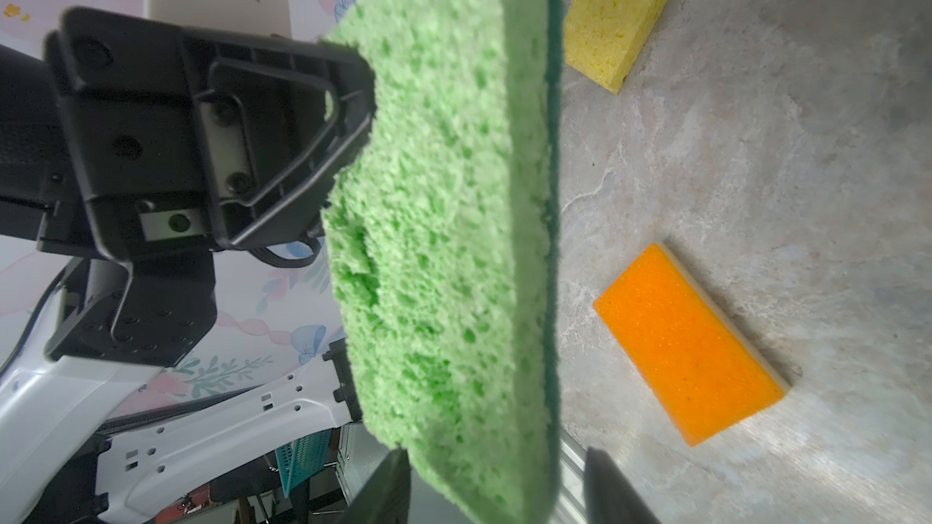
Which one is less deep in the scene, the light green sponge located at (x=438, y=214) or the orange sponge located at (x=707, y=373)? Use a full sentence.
Of the light green sponge located at (x=438, y=214) and the orange sponge located at (x=707, y=373), the one in front from the camera's view is the light green sponge.

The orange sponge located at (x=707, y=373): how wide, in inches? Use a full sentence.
From the image, the width of the orange sponge located at (x=707, y=373) is estimated at 2.7 inches.

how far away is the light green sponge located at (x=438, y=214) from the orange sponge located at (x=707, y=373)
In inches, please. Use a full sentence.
A string stretched from the orange sponge located at (x=707, y=373) to the light green sponge located at (x=438, y=214) would measure 9.3 inches.

